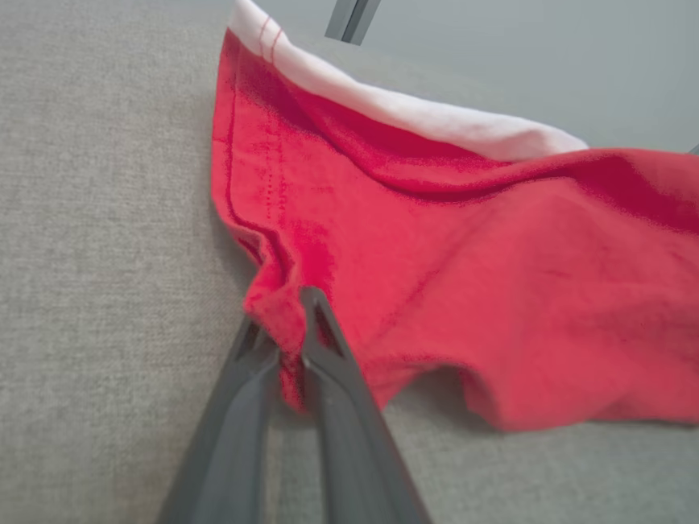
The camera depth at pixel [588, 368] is 5.3 inches.
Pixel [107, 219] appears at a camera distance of 4.3 inches.
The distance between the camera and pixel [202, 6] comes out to 9.7 inches.
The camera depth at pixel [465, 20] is 25.0 inches.
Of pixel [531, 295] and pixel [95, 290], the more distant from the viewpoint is pixel [531, 295].
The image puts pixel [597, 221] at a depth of 6.0 inches.
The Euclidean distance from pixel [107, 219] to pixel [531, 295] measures 5.3 inches.
